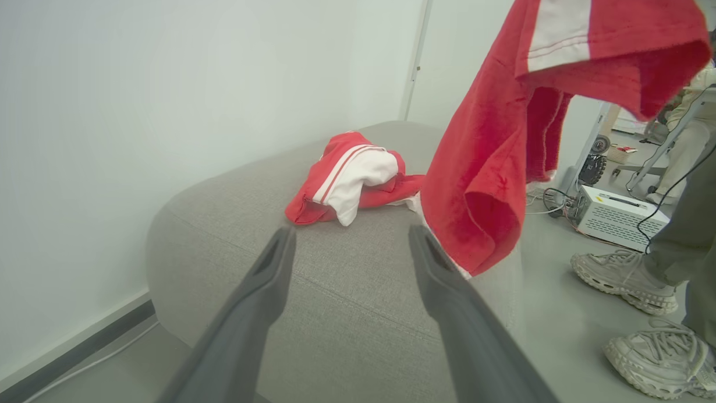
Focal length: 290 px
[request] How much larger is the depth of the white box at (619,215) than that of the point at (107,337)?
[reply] It's 0.523 m deeper.
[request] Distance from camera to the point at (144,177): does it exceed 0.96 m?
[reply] No
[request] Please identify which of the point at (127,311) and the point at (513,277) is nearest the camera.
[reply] The point at (513,277) is nearer the lens.
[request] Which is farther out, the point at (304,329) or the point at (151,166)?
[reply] Probably the point at (151,166).
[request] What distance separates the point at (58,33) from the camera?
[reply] Roughly 0.354 m from the viewpoint.
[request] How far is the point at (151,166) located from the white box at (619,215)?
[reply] My estimate is 1.516 m.
